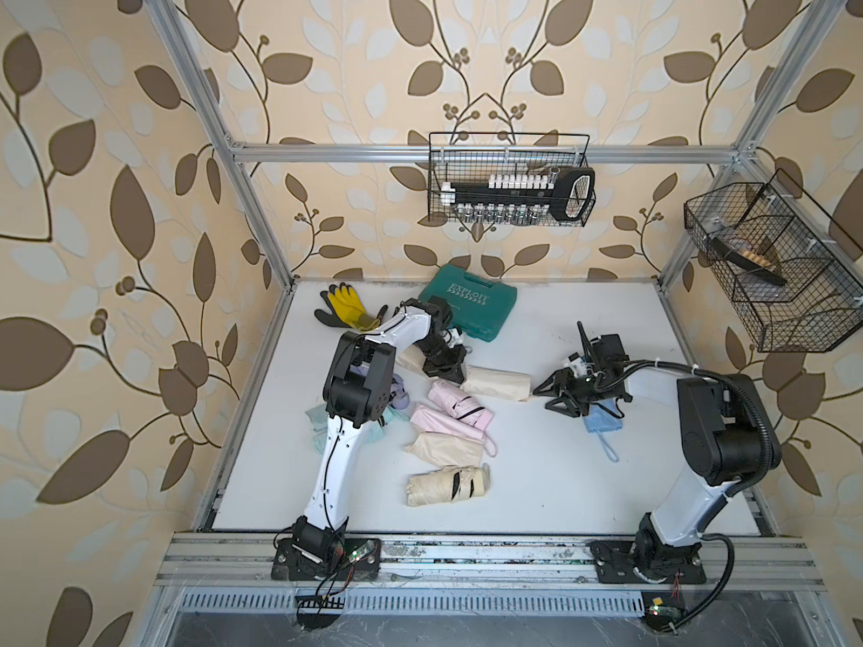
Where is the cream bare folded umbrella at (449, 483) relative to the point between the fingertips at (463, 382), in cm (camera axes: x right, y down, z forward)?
-3.4, 17.3, -20.2
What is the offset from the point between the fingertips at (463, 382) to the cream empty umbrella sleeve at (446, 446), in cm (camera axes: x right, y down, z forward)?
-4.1, 12.3, -12.6
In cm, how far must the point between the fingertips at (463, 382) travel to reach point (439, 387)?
8.6
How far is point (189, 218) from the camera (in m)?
0.822
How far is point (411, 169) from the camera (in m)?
0.977
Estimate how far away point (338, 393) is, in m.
0.631
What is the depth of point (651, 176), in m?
0.991
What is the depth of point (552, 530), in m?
0.795
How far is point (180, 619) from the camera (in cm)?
70.8
